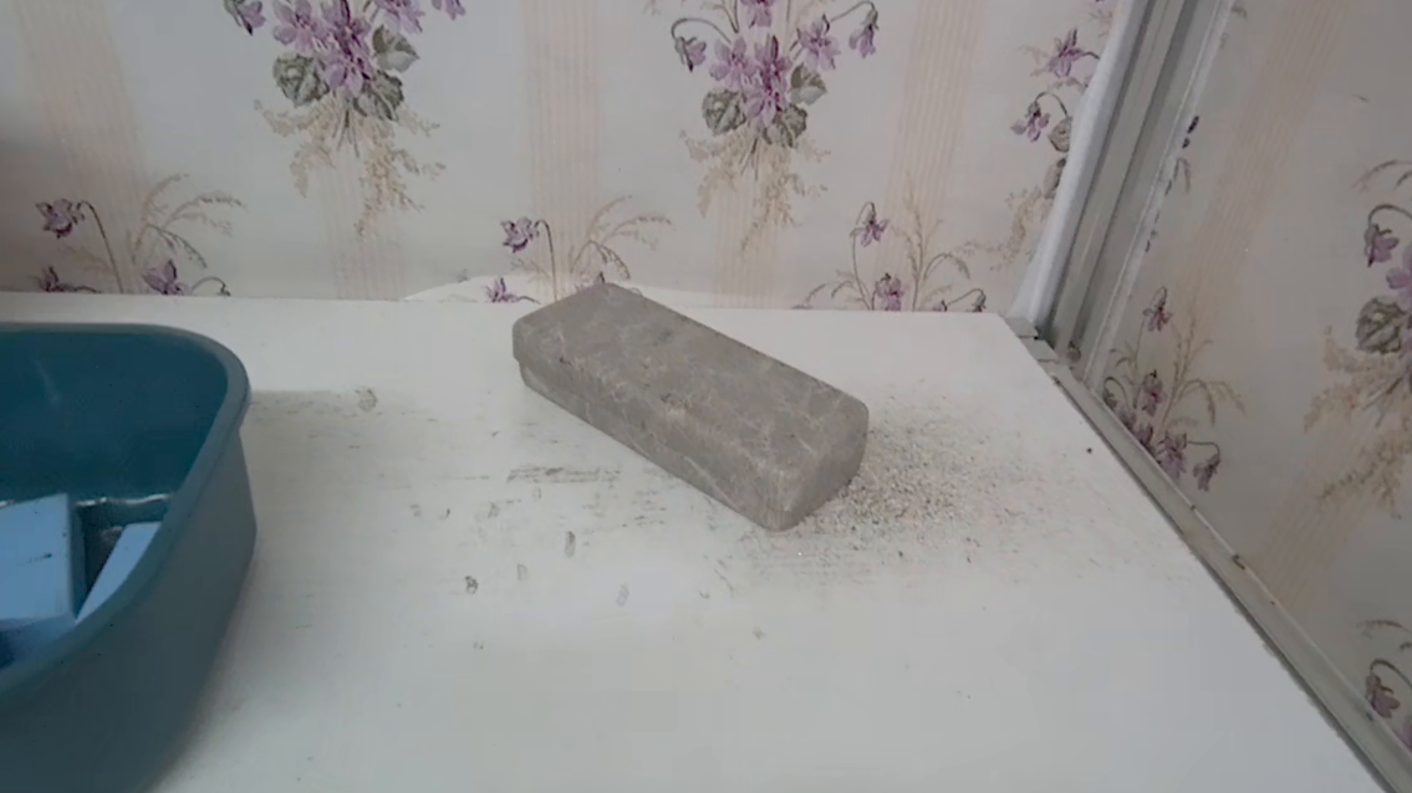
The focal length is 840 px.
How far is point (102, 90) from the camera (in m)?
0.426
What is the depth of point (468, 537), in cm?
31.9
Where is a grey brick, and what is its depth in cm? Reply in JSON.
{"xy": [689, 404], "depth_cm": 35.2}
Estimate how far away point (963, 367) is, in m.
0.476
